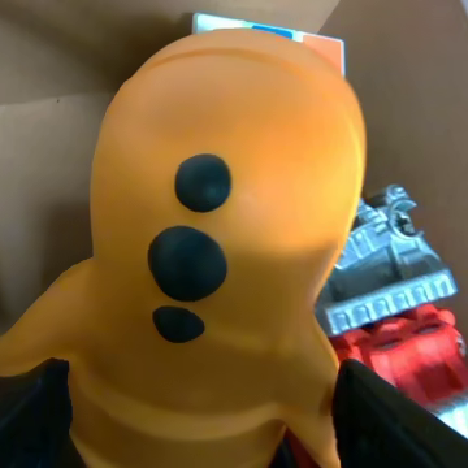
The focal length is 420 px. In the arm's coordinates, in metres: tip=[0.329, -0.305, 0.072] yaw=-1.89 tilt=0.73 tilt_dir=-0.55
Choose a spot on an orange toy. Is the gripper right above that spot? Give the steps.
Orange toy: at (219, 234)
Going straight down, the gripper lands at: (190, 383)
Error right in the image ~ 0.001 m
Error up in the image ~ 0.030 m
Image right, in the arm's axes = (cos(yaw), sin(yaw)) = (cos(-1.89), sin(-1.89)) = (-0.314, -0.949)
Image up, in the arm's axes = (-sin(yaw), cos(yaw)) = (0.949, -0.314)
Move = error right * image right + error up * image up = 0.001 * (-0.314, -0.949) + 0.030 * (0.949, -0.314) = (0.028, -0.010) m
Goal = tip + move = (0.329, -0.305) + (0.028, -0.010) = (0.357, -0.315) m
Distance to move = sqrt(0.028**2 + (-0.010)**2) = 0.030 m
Lined up (within 0.02 m)? 0.030 >= 0.02, so no
